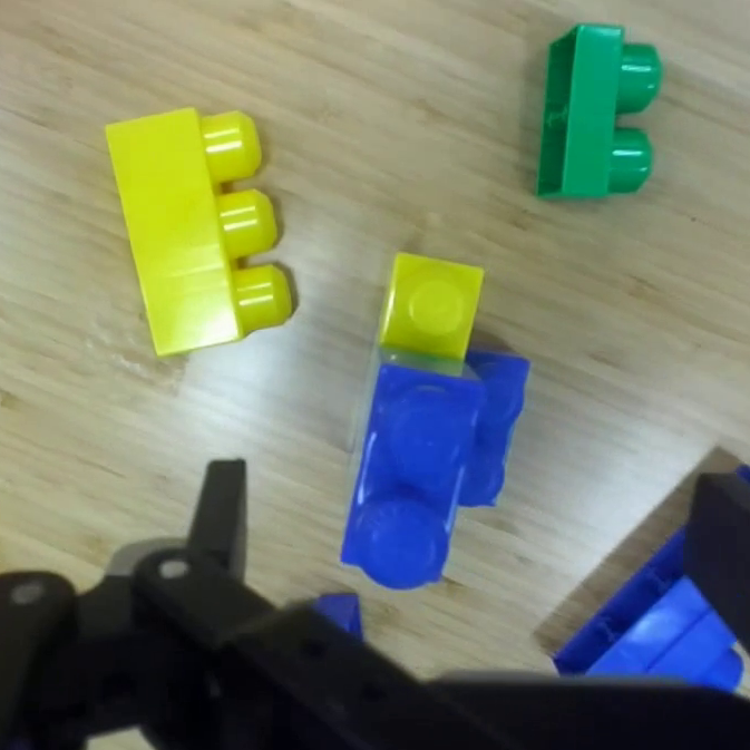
**Question:** If I'm facing the camera, should I look to my right or left of the loose yellow brick at <172, 236> to find the small green brick at <584, 118>?
**Answer:** Left

**Question:** If the camera photo were rotated 180 degrees, which side of the small green brick at <584, 118> would the loose yellow brick at <172, 236> appear on: right or left?
**Answer:** Right

**Question:** Would a gripper starting at the right edge of the image have more or less risk of hitting the bottom blue brick at <502, 422> than one at the left edge?
**Answer:** More

